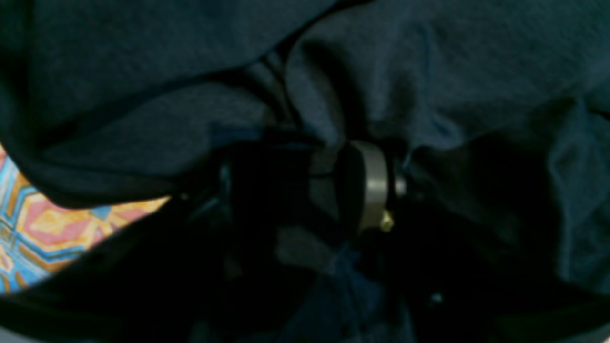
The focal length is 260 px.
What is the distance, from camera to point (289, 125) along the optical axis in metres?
0.10

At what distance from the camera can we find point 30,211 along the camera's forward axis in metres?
0.12

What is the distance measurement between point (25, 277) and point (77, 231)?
37mm

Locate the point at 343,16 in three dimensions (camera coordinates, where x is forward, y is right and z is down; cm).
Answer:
(8.8, 1.1, -5.4)

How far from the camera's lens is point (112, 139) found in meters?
0.09

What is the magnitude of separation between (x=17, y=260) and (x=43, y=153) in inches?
2.90

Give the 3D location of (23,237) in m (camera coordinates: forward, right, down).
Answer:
(0.118, -0.134, 0.030)

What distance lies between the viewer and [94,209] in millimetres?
114

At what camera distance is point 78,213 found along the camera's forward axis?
0.383 feet

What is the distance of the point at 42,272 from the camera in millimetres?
121

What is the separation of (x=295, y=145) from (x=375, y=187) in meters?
0.04

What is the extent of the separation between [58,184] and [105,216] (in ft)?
0.08

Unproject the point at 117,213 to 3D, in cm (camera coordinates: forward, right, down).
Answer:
(11.1, -8.3, 1.7)

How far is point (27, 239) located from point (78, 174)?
62 mm

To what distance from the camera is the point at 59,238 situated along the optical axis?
0.12m

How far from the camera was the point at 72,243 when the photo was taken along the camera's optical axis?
0.390ft

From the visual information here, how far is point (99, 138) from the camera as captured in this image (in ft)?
0.29
